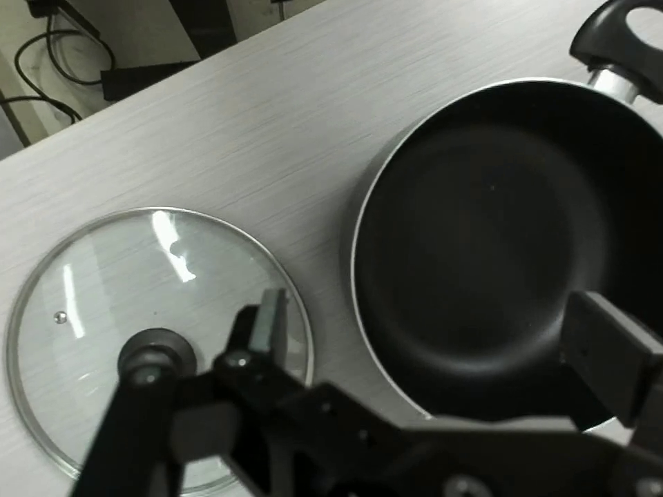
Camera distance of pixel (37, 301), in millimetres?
roughly 414 millimetres
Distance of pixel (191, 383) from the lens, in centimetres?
roughly 11.4 centimetres
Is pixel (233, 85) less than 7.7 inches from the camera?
no
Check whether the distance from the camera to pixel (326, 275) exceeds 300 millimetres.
yes
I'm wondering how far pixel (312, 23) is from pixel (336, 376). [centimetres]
roughly 29.8 centimetres
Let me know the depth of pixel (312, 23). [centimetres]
roughly 41.3 centimetres
